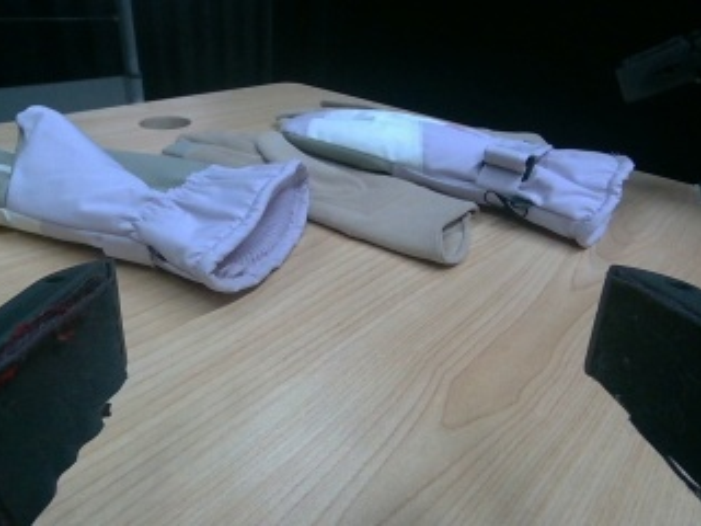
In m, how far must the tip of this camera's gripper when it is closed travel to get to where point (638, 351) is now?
0.06

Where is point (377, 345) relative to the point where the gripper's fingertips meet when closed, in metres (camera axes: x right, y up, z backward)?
(0.011, -0.027, -0.089)

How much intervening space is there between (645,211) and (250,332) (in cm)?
29.8

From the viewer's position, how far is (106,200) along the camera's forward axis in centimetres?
22.5

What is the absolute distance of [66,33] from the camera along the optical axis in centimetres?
103.8

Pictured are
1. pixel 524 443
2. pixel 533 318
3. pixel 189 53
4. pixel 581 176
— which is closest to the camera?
pixel 524 443

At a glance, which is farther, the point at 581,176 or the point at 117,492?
the point at 581,176

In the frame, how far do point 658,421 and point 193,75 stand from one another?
4.187 feet

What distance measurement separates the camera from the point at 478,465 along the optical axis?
157 millimetres

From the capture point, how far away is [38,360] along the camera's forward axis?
60 millimetres

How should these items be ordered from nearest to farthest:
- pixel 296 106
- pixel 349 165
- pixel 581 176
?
1. pixel 581 176
2. pixel 349 165
3. pixel 296 106

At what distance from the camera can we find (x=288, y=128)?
1.208 ft

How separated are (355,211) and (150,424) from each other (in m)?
0.18

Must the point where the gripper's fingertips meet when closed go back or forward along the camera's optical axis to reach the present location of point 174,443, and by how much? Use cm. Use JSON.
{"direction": "forward", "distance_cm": 3.6}

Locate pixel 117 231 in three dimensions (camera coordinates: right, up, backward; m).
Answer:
(-0.111, 0.015, -0.218)

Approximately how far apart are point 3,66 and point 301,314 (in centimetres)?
118.8

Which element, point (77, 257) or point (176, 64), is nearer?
point (77, 257)

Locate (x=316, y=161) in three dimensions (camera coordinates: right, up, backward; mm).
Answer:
(-25, 74, -347)

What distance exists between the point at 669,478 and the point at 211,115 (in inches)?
18.74

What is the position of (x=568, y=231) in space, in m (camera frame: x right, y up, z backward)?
(0.129, 0.019, -0.293)

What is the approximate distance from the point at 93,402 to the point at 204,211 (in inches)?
6.44

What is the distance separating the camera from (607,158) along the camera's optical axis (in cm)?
31.4

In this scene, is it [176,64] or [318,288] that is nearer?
[318,288]

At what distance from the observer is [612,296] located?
0.09 metres

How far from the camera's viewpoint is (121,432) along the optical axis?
0.494ft

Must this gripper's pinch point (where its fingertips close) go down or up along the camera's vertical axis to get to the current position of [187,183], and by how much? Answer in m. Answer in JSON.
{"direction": "up", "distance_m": 0.050}

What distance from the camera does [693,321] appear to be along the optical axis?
2.76 inches
